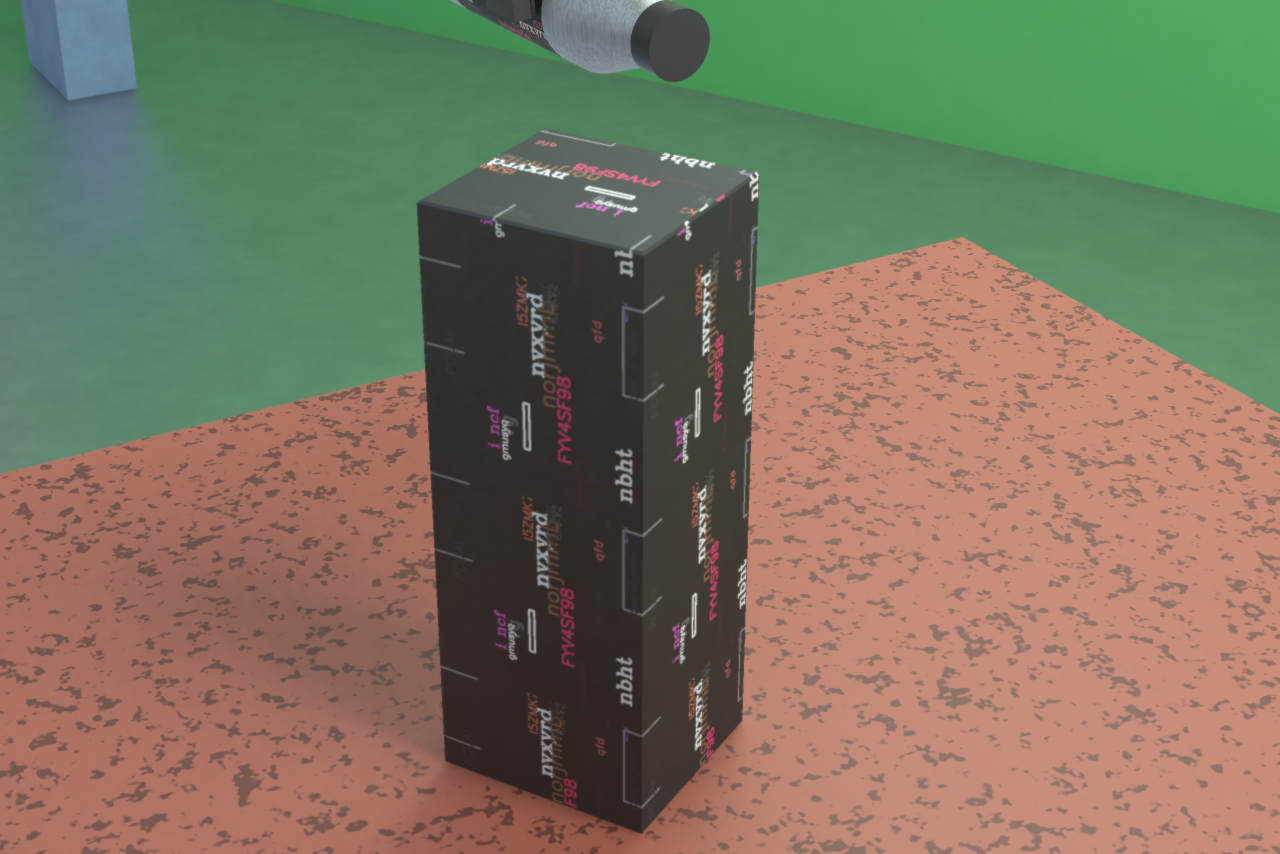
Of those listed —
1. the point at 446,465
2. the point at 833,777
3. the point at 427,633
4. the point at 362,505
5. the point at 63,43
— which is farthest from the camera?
the point at 63,43

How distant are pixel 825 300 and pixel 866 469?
0.534ft

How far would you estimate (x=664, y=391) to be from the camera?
0.597 m

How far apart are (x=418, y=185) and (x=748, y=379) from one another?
8.316 feet

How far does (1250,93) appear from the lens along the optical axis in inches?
118.11

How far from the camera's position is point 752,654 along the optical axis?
0.747 m

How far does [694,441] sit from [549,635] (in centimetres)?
7.6

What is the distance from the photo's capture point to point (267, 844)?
0.656 metres

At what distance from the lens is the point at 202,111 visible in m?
3.409

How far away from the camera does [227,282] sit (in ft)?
9.278

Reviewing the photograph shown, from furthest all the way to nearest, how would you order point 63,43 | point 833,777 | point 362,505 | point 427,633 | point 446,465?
point 63,43, point 362,505, point 427,633, point 833,777, point 446,465

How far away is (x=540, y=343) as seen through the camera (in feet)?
1.959

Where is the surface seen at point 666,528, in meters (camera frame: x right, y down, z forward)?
(0.008, 0.030, 0.621)

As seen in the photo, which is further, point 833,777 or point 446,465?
point 833,777

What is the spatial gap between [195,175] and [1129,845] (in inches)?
105.74

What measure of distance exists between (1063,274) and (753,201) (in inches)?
90.79

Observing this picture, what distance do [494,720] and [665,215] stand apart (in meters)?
0.180

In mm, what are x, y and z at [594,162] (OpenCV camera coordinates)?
(-13, -78, 624)

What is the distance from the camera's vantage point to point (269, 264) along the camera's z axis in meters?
2.880

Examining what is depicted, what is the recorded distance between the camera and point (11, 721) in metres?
0.711

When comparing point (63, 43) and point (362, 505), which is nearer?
point (362, 505)

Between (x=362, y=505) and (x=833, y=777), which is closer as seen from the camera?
(x=833, y=777)

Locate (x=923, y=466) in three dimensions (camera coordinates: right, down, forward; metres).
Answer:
(0.116, 0.016, 0.866)
